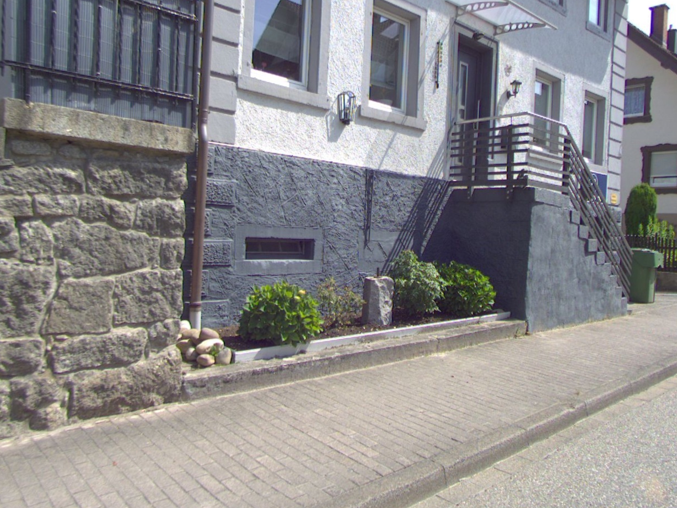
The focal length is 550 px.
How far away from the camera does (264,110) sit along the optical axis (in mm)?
5901

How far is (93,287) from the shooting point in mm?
3547

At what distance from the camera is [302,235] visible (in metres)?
6.29

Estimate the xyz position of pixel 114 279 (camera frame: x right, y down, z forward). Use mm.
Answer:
(-1522, 167, 3637)

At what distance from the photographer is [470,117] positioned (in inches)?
315

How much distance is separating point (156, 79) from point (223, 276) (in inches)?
91.8

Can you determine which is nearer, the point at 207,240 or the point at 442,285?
the point at 207,240

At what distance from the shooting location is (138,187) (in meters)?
3.71

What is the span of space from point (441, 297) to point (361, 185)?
1.68 meters

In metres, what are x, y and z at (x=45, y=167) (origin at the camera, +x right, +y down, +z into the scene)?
(-1.84, -0.52, 3.31)

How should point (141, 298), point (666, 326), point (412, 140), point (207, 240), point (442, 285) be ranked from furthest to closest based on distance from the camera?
point (666, 326) → point (412, 140) → point (442, 285) → point (207, 240) → point (141, 298)

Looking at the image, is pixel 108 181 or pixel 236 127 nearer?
pixel 108 181

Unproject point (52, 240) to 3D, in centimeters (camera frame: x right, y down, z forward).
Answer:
(-181, -8, 337)

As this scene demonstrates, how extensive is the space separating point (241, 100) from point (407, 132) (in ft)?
8.65

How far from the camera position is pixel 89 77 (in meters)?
3.36

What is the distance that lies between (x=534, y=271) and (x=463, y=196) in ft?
4.76

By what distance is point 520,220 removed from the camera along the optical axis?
24.3 ft

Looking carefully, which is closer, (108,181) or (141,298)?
(108,181)

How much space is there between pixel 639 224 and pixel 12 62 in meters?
16.9

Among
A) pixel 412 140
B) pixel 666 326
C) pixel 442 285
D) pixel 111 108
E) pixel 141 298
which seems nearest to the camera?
pixel 111 108

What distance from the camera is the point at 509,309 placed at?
294 inches

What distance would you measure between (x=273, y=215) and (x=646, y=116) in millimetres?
18578

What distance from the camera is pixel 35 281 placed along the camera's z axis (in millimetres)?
3267
